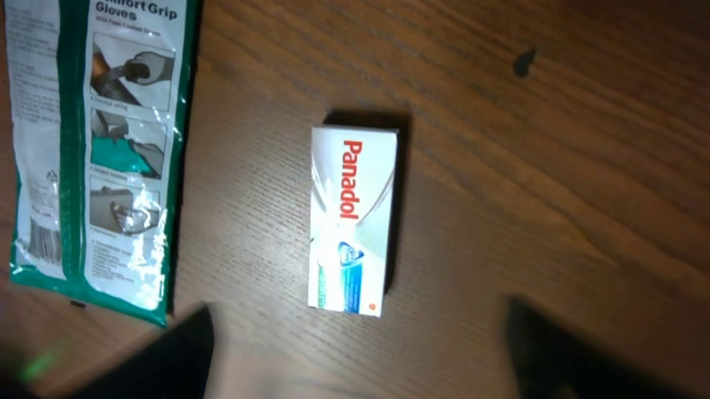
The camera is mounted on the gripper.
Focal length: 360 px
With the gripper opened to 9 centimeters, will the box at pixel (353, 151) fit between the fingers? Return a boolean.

true

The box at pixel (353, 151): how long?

approx. 12.0 centimeters

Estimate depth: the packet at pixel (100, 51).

approx. 22.6 centimeters

